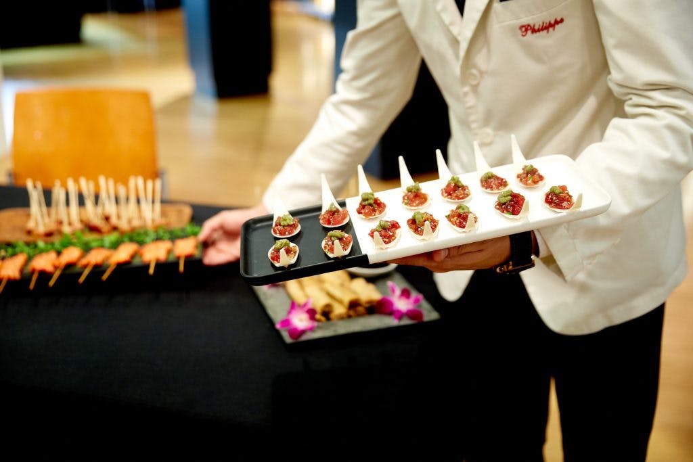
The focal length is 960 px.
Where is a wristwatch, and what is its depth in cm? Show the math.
Position in the image: (518, 255)
Opposite edges: (509, 273), (529, 231)
Size in pixels = sqrt((529 - 509)^2 + (273 - 231)^2) = 47 px
True size: about 6.3 cm
Depth = focal length * true size / size in pixels = 960 * 6.3 / 47 = 128.7 cm
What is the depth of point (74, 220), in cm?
189.2
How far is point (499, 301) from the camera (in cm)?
156.9
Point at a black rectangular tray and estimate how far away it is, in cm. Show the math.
Position in the image: (303, 239)
Opposite edges: (240, 253), (358, 243)
Size in pixels = sqrt((358 - 240)^2 + (253 - 243)^2) = 118 px
True size: about 16.2 cm
Depth = focal length * true size / size in pixels = 960 * 16.2 / 118 = 131.8 cm
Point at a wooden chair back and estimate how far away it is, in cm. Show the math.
Position in the image: (83, 135)
Opposite edges: (12, 136), (155, 134)
Size in pixels = sqrt((155 - 12)^2 + (136 - 134)^2) = 143 px
True size: about 36.3 cm
Depth = focal length * true size / size in pixels = 960 * 36.3 / 143 = 243.7 cm
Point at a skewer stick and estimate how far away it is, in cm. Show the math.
Position in the image: (73, 204)
Opposite edges: (70, 176), (76, 228)
Size in pixels = sqrt((76 - 70)^2 + (228 - 176)^2) = 52 px
True size: about 10.3 cm
Depth = focal length * true size / size in pixels = 960 * 10.3 / 52 = 190.2 cm
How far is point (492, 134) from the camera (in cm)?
143.8
